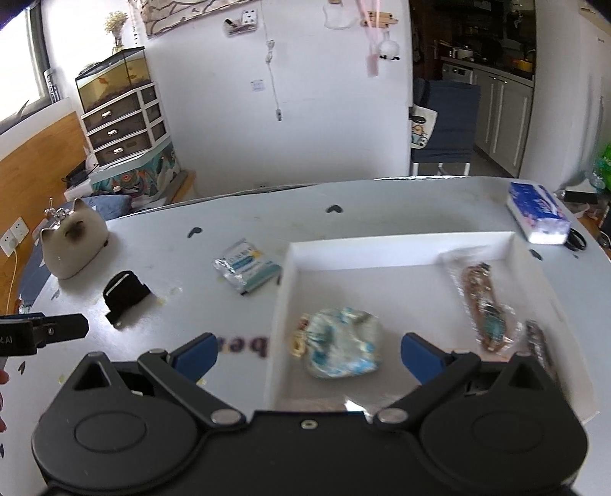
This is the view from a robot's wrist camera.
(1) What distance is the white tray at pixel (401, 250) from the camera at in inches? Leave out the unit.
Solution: 13.8
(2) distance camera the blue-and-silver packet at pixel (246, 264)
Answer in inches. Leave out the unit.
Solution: 15.5
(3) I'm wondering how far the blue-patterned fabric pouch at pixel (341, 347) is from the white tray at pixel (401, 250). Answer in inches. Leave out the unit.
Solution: 6.4
